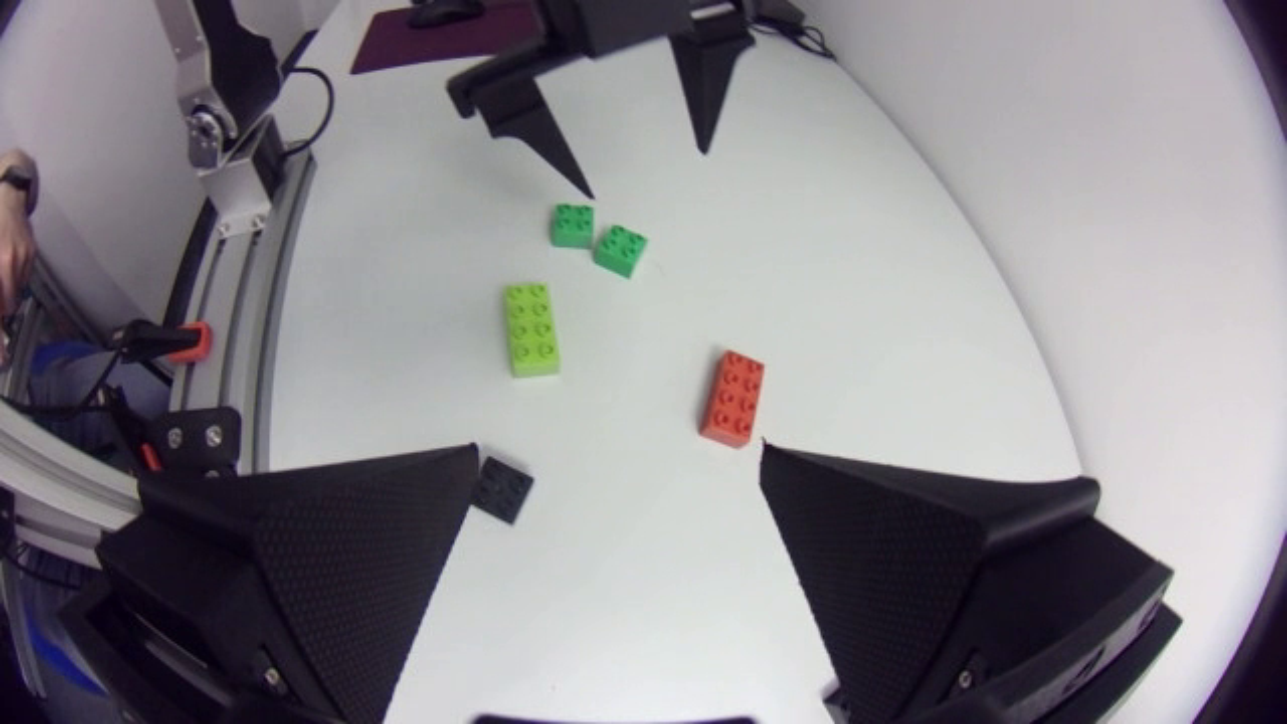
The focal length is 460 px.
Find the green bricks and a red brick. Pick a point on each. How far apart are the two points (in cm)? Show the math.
Green bricks: at (574, 224), depth: about 35.7 cm
Red brick: at (734, 395), depth: about 30.8 cm
Difference in the image plane: about 17.5 cm
Depth difference = 35.7 - 30.8 = 4.9 cm
Total distance = sqrt(difference in the image plane^2 + depth difference^2) = sqrt(17.5^2 + 4.9^2) = 18.2 cm
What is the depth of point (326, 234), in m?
0.329
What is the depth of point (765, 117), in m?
0.545
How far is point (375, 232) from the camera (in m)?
0.339
